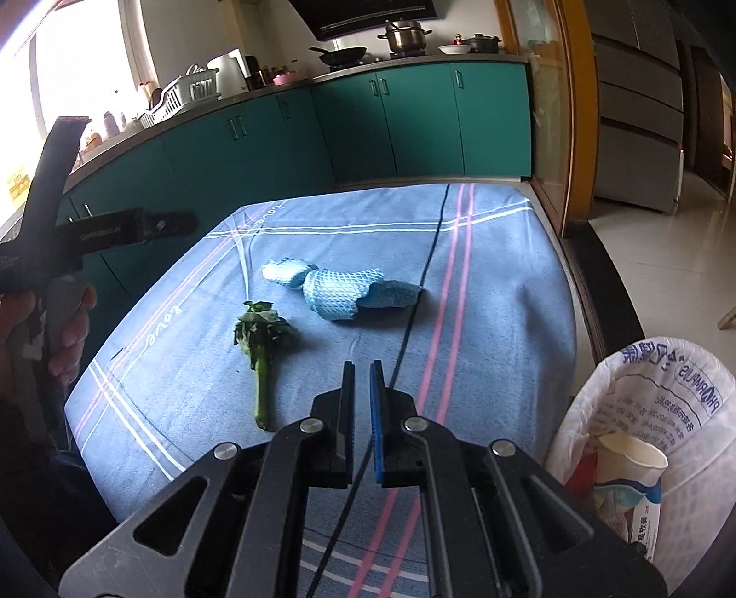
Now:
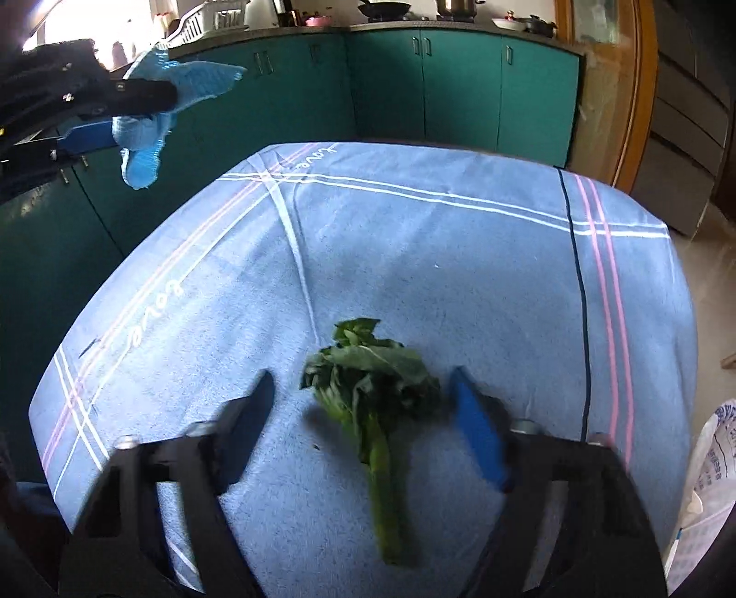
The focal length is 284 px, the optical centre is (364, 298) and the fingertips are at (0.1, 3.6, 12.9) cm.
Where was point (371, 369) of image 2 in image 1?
[256, 320]
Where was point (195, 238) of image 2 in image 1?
[189, 279]
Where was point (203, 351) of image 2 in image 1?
[191, 339]
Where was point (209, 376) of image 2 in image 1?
[193, 350]
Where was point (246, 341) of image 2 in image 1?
[214, 330]
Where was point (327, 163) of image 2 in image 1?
[275, 217]
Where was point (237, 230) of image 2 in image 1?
[214, 271]
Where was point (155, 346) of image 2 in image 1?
[163, 342]
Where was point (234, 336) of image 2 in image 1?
[208, 329]
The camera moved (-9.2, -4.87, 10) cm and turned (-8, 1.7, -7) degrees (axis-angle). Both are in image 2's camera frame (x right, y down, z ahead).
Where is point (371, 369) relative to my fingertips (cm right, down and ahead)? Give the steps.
In image 1: (256, 320)
Lens distortion: too large to triangulate
Depth by eye ≈ 10.6 cm
Right of the camera = (x - centre x) × depth / focal length = (371 - 364) × 10.6 / 284 = 0.3 cm
Down from the camera = (y - centre y) × depth / focal length = (369 - 298) × 10.6 / 284 = 2.6 cm
From the fingertips = (right, down, depth) - fingertips = (0.3, 2.6, 10.6) - (0.1, 3.6, 12.9) = (0.2, -1.0, -2.3) cm
Between the fingers? maybe
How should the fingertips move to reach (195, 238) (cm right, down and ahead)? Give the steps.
In image 1: (189, 279)
Lens distortion: noticeable, but triangulation still works here
With the camera's turn undone = (189, 279) rotated by (8, -1.7, 7) degrees = (179, 215)
Disparity in y = 215 - 238 = -23 px
Pixels from centre = 215 - 298 = -83 px
Depth = (focal length × move down - pixels from centre × move ahead) / disparity = (284 × (-4.87) - (-83) × 10) / (-23) = (-1383.08 - (-830)) / (-23) = -553.08 / (-23) = 24.0 cm
Right of the camera ≈ -16.6 cm
Down from the camera ≈ -5.8 cm
From the fingertips = (right, down, depth) - fingertips = (-16.6, -5.8, 24.0) - (0.1, 3.6, 12.9) = (-16.7, -9.4, 11.1) cm
Between the fingers? no
